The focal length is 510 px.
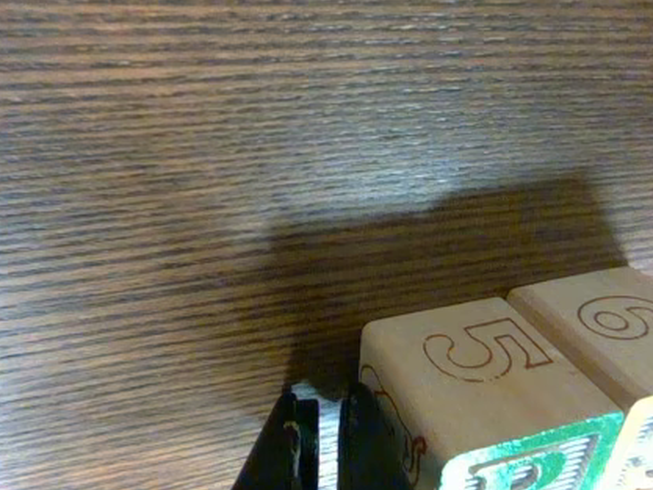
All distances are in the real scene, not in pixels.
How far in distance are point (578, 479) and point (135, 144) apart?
0.09m

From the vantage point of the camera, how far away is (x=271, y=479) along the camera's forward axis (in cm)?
6.7

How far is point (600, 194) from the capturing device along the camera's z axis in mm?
98

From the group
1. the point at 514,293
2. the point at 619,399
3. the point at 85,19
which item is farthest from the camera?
the point at 514,293

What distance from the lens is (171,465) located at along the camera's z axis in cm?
9.7

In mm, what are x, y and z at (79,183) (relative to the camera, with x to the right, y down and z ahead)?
(-34, -8, 69)

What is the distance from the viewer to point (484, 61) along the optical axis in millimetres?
79

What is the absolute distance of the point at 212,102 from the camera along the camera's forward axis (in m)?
0.07

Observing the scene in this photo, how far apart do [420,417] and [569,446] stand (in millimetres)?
23

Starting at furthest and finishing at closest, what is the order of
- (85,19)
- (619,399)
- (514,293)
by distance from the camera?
1. (514,293)
2. (619,399)
3. (85,19)

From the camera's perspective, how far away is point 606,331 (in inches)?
3.60

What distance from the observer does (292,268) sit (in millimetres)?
85

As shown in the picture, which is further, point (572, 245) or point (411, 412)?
point (572, 245)

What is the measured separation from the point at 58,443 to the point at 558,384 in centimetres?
8.5

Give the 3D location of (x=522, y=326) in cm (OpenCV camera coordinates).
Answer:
(3.6, 1.5, 9.5)

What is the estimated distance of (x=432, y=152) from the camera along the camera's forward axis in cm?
8.3

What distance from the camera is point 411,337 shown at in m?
0.09

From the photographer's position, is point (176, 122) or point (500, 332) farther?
point (500, 332)

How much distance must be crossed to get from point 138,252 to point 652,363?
0.276 feet

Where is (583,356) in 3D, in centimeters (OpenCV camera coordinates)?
(4.4, 1.9, 8.8)

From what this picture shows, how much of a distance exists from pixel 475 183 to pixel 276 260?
3.7 centimetres

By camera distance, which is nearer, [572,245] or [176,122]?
[176,122]

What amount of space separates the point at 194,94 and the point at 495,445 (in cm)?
6.5
